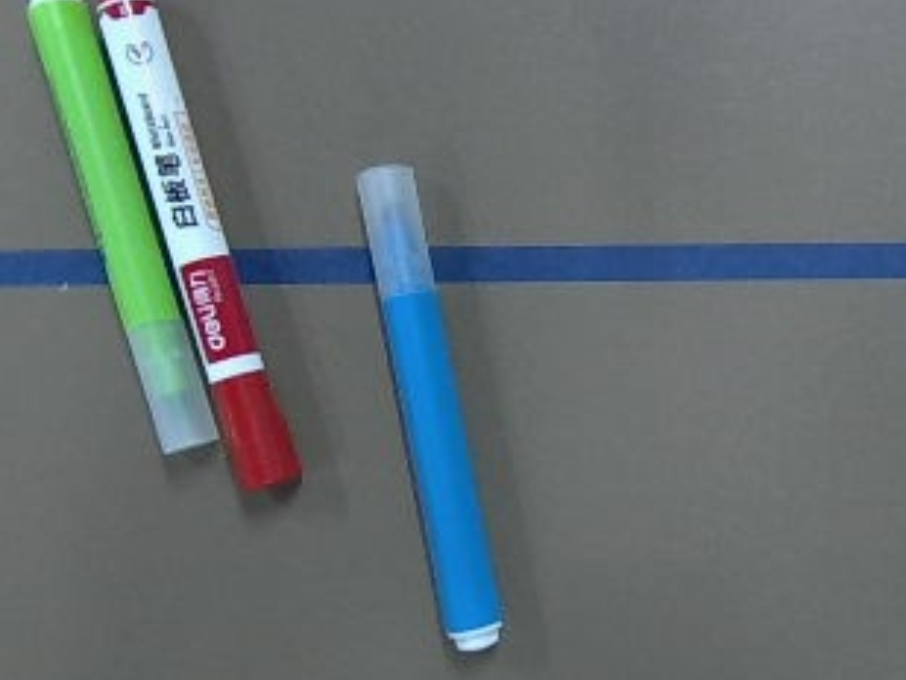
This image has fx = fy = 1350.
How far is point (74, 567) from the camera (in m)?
0.38
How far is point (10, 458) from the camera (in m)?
0.38
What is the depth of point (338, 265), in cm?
37.9
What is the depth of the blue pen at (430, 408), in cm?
36.5
